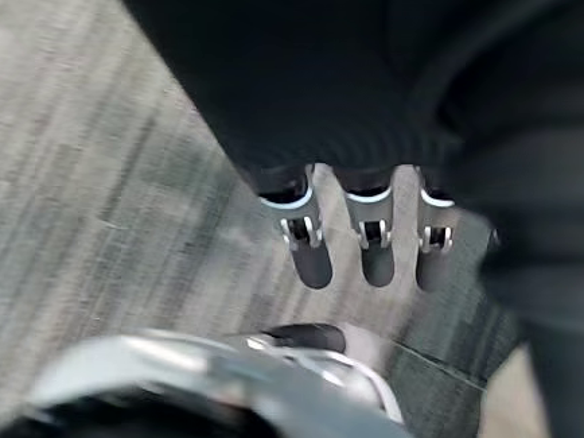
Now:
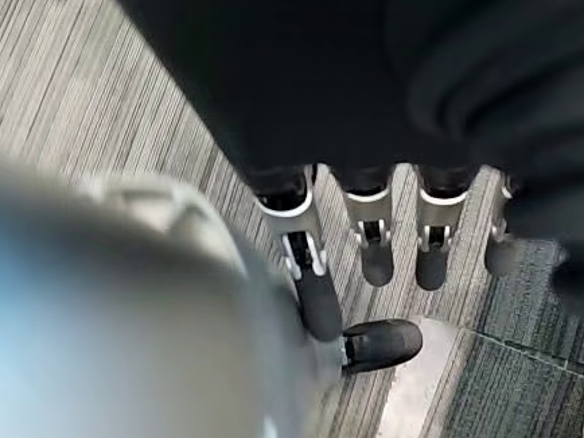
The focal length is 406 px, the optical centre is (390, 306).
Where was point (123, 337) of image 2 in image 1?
moved
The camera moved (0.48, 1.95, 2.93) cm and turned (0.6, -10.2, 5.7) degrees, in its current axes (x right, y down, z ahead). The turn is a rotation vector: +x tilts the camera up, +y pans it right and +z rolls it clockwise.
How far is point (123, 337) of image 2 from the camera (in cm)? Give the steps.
In image 1: it moved, so can't triangulate
Depth ≈ 10.6 cm
